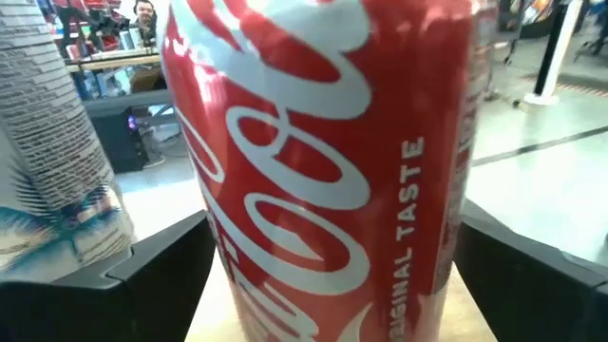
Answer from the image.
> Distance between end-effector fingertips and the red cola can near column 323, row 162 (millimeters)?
About 59 mm straight-line.
